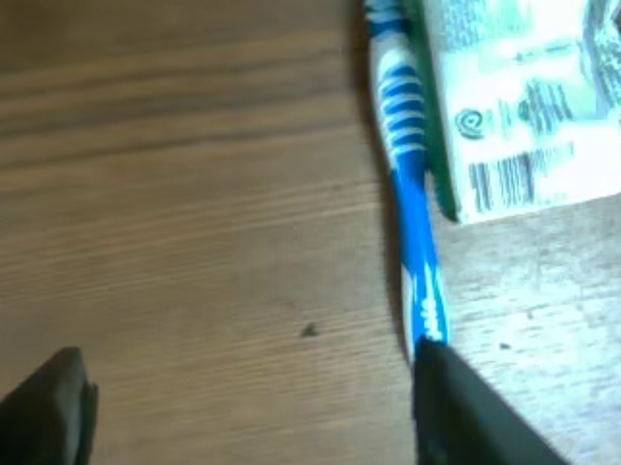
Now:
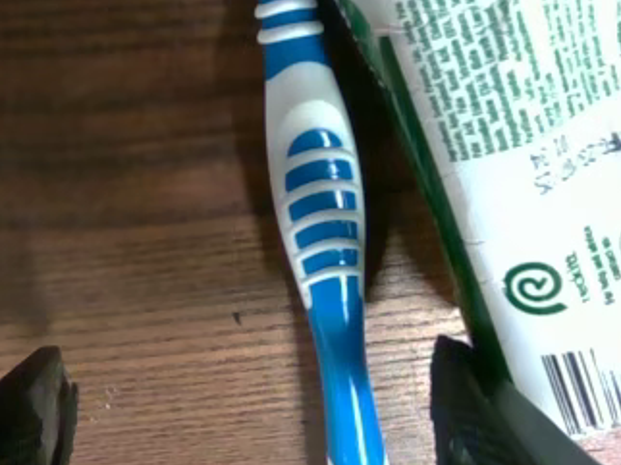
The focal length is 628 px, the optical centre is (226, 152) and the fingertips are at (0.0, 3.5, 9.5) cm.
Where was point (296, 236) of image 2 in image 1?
[387, 125]
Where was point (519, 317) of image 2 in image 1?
[460, 139]
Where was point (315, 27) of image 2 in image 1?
[396, 15]
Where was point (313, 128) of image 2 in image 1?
[397, 63]
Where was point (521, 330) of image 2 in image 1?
[460, 147]
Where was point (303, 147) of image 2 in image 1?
[392, 74]
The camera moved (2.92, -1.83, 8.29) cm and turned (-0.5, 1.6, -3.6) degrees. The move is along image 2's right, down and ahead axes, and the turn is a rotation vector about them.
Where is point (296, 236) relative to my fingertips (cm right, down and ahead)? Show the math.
In image 1: (387, 125)
Lens distortion: small
Without the rotation = (387, 125) rotated by (0.5, -1.6, 3.6) degrees = (370, 129)
Parallax in y = 129 - 236 = -107 px
Pixels from centre = 129 - 152 = -23 px
Depth = (focal length * move down - pixels from centre * move ahead) / parallax = (628 * (-1.83) - (-23) * 8.29) / (-107) = (-1149.24 - (-190.67)) / (-107) = -958.57 / (-107) = 9.0 cm
Right of the camera = (x - centre x) * depth / focal length = (296 - 226) * 9.0 / 628 = 1.0 cm
Down from the camera = (y - centre y) * depth / focal length = (236 - 152) * 9.0 / 628 = 1.2 cm
Offset = (right, down, depth) - fingertips = (1.0, 1.2, 9.0) - (0.0, 3.5, 9.5) = (1.0, -2.3, -0.5) cm
Would the fingertips close on that exact spot? no
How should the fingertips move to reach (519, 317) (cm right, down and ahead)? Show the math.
In image 1: (460, 139)
Lens distortion: small
Without the rotation = (460, 139) rotated by (0.5, -1.6, 3.6) degrees = (441, 148)
Parallax in y = 148 - 317 = -169 px
Pixels from centre = 148 - 152 = -4 px
Depth = (focal length * move down - pixels from centre * move ahead) / parallax = (628 * (-1.83) - (-4) * 8.29) / (-169) = (-1149.24 - (-33.16)) / (-169) = -1116.08 / (-169) = 6.6 cm
Right of the camera = (x - centre x) * depth / focal length = (519 - 226) * 6.6 / 628 = 3.1 cm
Down from the camera = (y - centre y) * depth / focal length = (317 - 152) * 6.6 / 628 = 1.7 cm
Offset = (right, down, depth) - fingertips = (3.1, 1.7, 6.6) - (0.0, 3.5, 9.5) = (3.1, -1.8, -2.9) cm
Would the fingertips close on that exact spot? no
